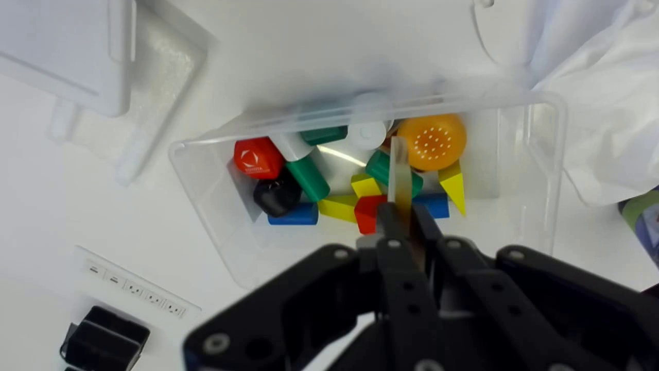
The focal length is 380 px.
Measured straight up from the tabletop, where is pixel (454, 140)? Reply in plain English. It's 1.8in up.
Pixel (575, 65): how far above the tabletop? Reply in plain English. It's 1.9in up.
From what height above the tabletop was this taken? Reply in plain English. It's 14.9in up.
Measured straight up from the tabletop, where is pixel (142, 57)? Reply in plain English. Its height is 0.8in.
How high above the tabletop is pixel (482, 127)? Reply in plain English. It's 0.0in up.
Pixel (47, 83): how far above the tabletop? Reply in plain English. It's 2.2in up.
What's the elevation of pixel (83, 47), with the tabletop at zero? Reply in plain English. Its height is 2.1in.
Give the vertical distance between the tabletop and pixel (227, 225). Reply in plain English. Its height is 3.5in.
